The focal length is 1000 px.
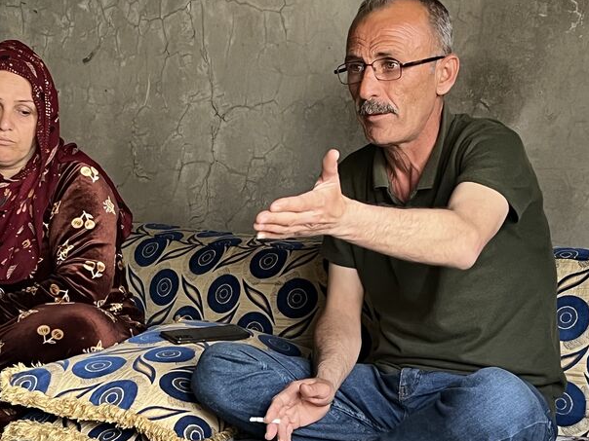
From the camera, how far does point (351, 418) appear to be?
2088 millimetres

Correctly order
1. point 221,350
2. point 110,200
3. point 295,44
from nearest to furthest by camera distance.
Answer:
point 221,350
point 110,200
point 295,44

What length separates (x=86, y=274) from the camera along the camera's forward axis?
2534 mm

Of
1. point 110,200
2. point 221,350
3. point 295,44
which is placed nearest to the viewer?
point 221,350

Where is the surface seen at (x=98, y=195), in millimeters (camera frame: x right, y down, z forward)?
(-523, -67, 2636)

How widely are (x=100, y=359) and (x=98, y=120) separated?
1472mm

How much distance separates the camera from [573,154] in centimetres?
275

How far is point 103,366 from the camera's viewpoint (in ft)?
7.21

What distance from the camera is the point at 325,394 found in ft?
6.58

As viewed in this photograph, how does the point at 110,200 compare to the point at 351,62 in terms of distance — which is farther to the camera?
the point at 110,200

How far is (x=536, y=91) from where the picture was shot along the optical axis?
9.14 ft

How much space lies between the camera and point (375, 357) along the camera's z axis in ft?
7.51

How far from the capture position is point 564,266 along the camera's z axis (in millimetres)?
2388

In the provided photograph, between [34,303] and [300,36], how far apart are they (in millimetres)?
1201

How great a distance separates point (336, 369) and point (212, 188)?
131cm

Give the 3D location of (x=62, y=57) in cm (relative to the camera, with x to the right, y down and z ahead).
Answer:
(-84, -59, 357)

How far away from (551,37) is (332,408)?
50.6 inches

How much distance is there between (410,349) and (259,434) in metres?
0.38

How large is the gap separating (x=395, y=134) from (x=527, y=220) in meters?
0.34

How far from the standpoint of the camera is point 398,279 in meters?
2.25

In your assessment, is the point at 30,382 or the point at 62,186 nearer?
the point at 30,382

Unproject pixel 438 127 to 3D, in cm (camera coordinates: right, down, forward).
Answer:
(32, -21, 226)
